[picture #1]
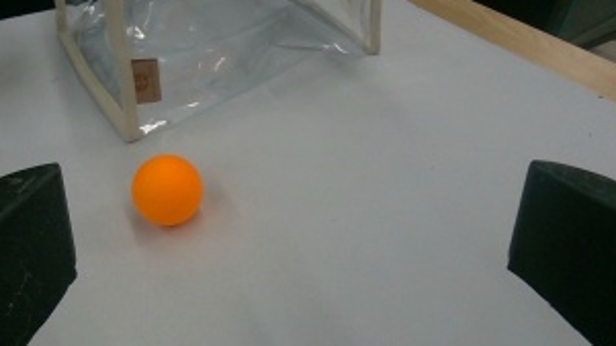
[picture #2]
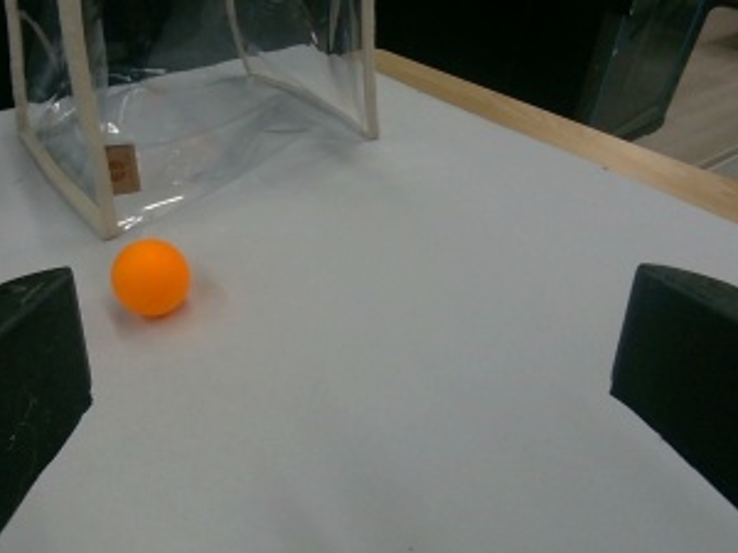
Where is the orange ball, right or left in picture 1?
Left
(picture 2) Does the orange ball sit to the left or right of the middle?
Left
